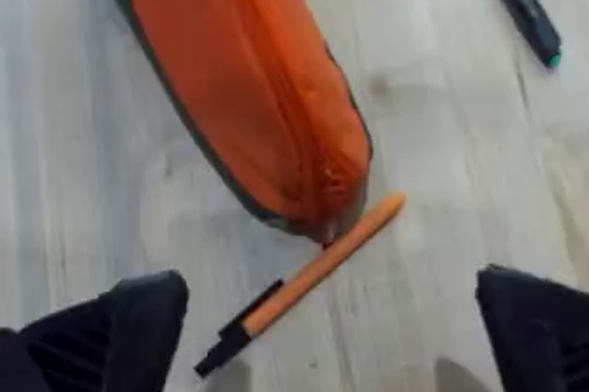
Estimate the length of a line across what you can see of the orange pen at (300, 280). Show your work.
Actual span ≈ 14.6 cm
Edges: (195, 371), (402, 193)
Span in the image = √((402 − 195)² + (371 − 193)²) = 273 px
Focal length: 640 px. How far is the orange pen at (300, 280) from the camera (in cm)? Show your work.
Depth = focal length × actual span ÷ span in the image = 640 × 14.6 ÷ 273 = 34.2 cm
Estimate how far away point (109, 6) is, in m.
0.385
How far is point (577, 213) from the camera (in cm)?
36.2
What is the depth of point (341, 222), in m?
0.356
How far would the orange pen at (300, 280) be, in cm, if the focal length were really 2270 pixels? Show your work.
Depth = focal length × actual span ÷ span in the image = 2270 × 14.6 ÷ 273 = 121.4 cm
